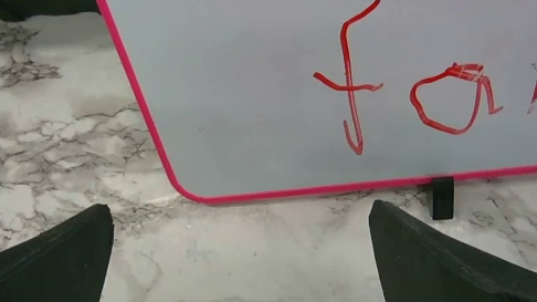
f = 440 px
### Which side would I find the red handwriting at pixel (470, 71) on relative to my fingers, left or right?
right

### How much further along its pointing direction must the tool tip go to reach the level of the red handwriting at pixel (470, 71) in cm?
11.0 centimetres

